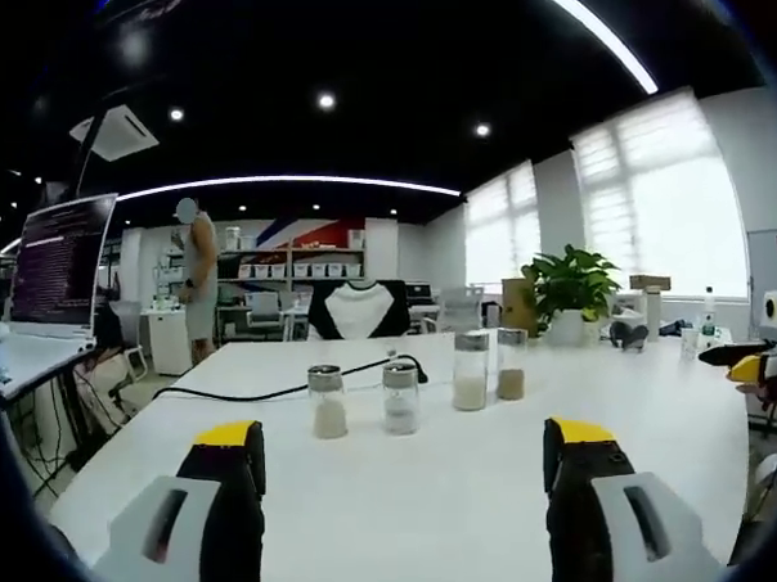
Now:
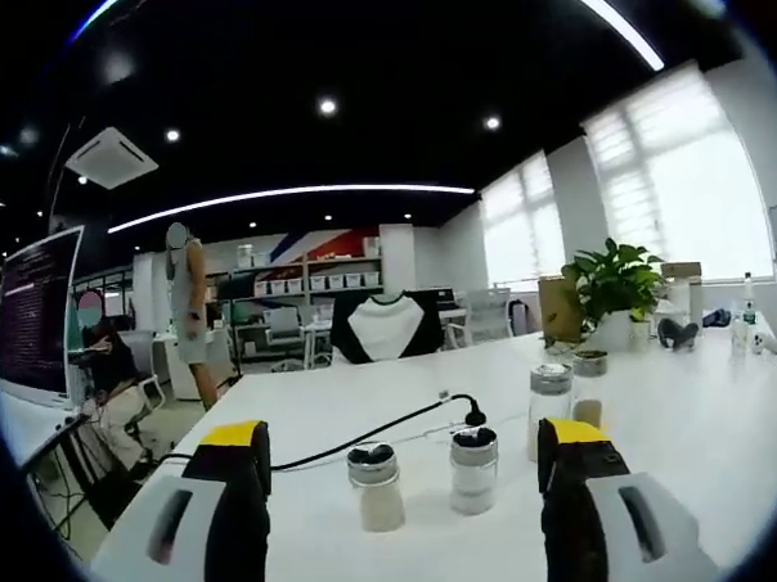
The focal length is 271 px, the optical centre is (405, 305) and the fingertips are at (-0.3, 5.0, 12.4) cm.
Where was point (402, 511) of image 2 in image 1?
[345, 426]
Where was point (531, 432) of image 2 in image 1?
[457, 385]
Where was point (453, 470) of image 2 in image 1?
[384, 397]
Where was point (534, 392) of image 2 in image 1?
[457, 350]
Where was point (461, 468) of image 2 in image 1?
[389, 393]
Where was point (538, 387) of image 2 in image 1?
[460, 345]
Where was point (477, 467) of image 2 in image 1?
[400, 391]
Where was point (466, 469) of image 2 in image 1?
[393, 394]
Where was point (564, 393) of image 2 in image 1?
[481, 351]
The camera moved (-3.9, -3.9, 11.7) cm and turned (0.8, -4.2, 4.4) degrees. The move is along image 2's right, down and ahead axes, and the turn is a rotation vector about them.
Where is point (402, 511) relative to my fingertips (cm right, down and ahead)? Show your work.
Match in image 1: (345, 426)
Lens distortion: too large to triangulate
Estimated depth ≈ 20.9 cm
Right of the camera ≈ -0.4 cm
Down from the camera ≈ 20.4 cm
From the fingertips = (right, down, depth) - fingertips = (-0.4, 20.4, 20.9) - (-0.3, 5.0, 12.4) = (-0.1, 15.4, 8.5) cm
Would the fingertips close on that exact spot? no
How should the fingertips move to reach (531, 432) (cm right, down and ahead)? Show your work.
Match in image 1: (457, 385)
Lens distortion: too large to triangulate
Estimated depth ≈ 28.5 cm
Right of the camera ≈ 15.8 cm
Down from the camera ≈ 16.0 cm
From the fingertips = (right, down, depth) - fingertips = (15.8, 16.0, 28.5) - (-0.3, 5.0, 12.4) = (16.1, 11.0, 16.1) cm
Would the fingertips close on that exact spot? no
